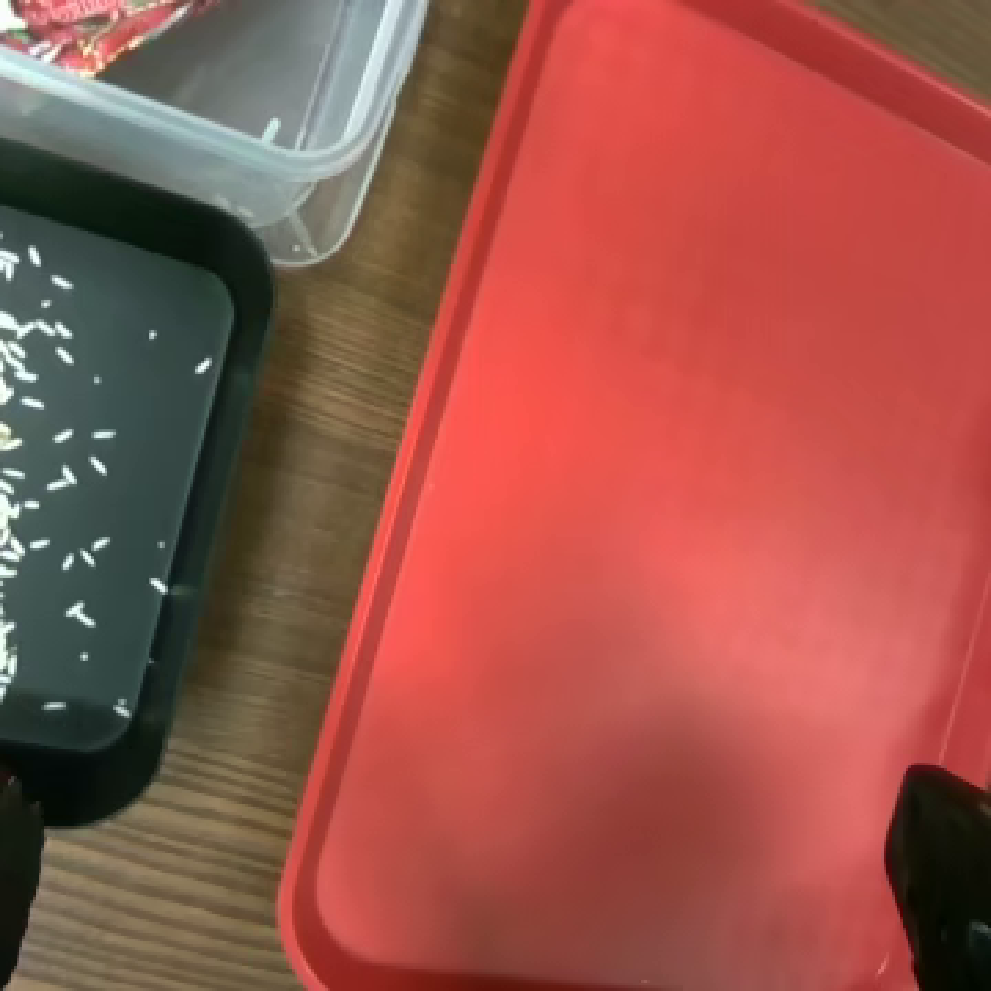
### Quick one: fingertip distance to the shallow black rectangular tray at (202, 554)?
209 mm

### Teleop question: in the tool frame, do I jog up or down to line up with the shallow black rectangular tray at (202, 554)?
down

